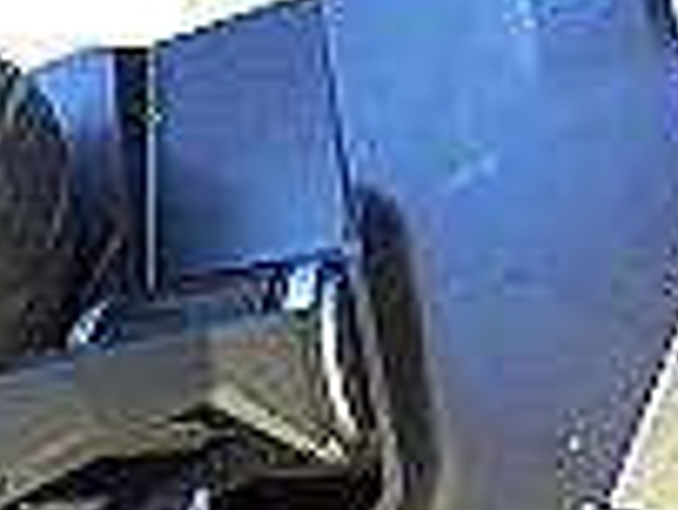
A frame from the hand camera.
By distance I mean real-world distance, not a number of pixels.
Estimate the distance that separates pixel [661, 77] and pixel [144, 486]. 14.7 inches.
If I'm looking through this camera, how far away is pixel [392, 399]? 15.7 inches.
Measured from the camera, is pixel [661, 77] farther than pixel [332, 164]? No.
